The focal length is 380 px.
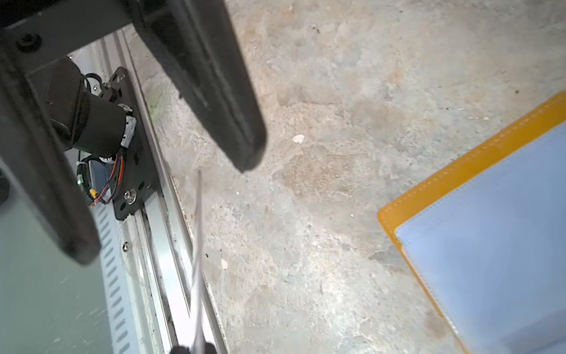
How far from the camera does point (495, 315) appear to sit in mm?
204

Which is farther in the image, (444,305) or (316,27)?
(316,27)

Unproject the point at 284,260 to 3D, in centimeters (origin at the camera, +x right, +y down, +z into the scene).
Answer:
(-0.2, 5.5, 28.2)

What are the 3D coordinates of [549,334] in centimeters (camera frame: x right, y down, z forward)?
(10.5, 6.0, 19.6)

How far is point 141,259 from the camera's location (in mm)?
363

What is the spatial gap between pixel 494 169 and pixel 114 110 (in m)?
0.346

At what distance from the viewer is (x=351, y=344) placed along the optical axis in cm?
24.6

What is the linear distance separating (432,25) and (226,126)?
0.743 ft

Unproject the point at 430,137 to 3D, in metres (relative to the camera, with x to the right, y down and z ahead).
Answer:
(0.081, -0.022, 0.248)

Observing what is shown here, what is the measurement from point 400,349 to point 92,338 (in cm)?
31.0

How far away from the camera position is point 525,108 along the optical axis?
0.746 feet

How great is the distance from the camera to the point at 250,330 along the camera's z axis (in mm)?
284

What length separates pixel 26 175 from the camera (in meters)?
0.054

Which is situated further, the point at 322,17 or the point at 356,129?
the point at 322,17

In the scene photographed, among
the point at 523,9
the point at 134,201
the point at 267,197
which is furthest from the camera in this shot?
the point at 134,201

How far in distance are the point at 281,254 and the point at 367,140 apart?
9.4 centimetres

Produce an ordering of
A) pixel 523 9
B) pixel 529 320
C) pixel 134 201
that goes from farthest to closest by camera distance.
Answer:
pixel 134 201
pixel 523 9
pixel 529 320

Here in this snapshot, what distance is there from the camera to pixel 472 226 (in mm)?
217

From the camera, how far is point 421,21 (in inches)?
10.49

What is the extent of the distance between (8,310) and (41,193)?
63.3 cm

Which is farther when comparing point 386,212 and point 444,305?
point 386,212

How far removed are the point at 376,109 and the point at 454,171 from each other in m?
0.061

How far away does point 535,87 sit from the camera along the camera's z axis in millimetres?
227
